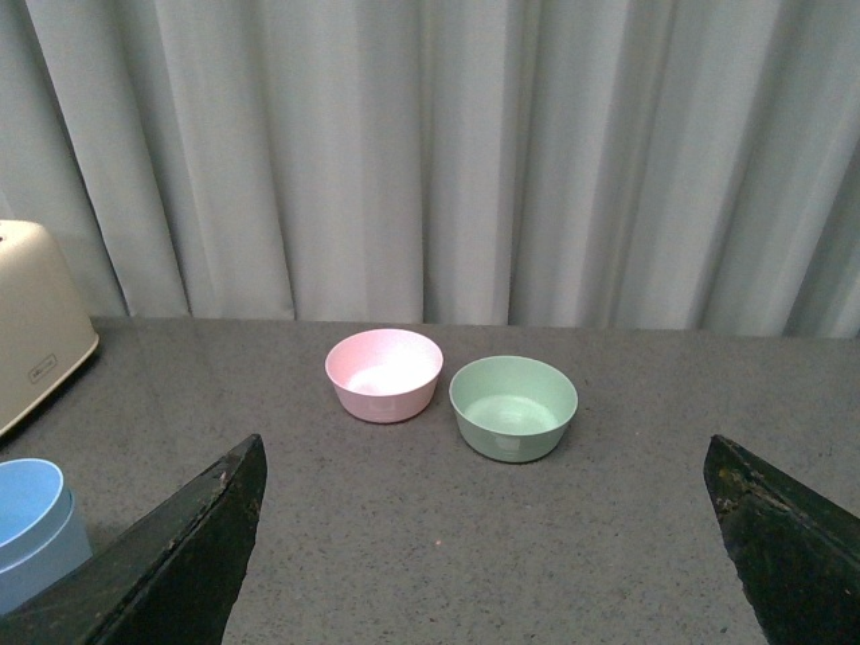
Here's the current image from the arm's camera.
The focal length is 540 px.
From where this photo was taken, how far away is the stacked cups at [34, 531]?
31.2 centimetres

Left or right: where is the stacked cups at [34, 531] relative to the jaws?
left

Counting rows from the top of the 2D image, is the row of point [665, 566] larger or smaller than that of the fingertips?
larger

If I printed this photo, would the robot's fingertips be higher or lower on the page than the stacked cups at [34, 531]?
higher

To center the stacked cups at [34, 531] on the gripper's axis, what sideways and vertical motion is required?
24.2 centimetres left, 19.0 centimetres down

